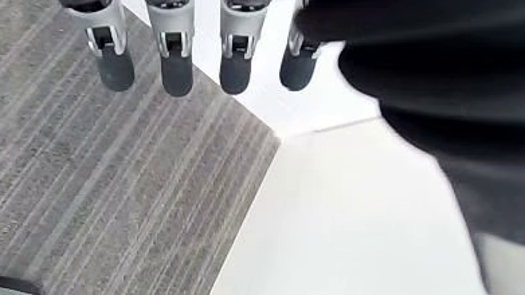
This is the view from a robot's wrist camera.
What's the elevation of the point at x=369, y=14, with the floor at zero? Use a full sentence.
The point at x=369, y=14 is 611mm above the floor.
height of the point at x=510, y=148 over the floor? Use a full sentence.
Measured up from the floor, the point at x=510, y=148 is at 619mm.
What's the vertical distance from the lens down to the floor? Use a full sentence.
The lens's height over the floor is 660mm.
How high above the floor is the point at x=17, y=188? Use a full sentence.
Measured up from the floor, the point at x=17, y=188 is at 0mm.
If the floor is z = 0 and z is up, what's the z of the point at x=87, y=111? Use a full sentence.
Relative to the floor, the height of the point at x=87, y=111 is 0mm.
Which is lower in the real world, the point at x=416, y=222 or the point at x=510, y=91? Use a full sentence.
Of the point at x=416, y=222 and the point at x=510, y=91, the point at x=416, y=222 is lower.
